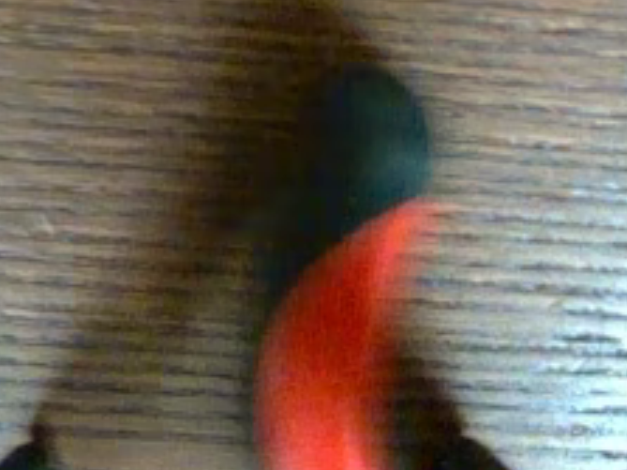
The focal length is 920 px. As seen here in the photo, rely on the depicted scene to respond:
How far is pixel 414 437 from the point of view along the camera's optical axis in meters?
0.10

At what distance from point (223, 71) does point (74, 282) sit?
2.6 centimetres

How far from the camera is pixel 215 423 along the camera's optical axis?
0.312 ft

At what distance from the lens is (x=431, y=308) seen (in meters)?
0.09

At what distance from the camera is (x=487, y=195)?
8.6cm

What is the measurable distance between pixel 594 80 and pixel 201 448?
0.175 ft

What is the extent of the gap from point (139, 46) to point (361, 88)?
2.0 cm

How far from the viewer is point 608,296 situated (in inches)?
3.59

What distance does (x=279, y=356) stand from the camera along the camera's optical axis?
83 mm

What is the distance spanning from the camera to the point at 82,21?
7.8 centimetres

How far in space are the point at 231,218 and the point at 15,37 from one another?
26mm

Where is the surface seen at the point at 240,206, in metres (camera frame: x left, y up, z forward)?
(0.007, 0.003, 0.085)

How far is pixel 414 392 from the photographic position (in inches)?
3.72

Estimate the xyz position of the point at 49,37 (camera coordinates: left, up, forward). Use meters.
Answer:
(0.023, 0.017, 0.078)
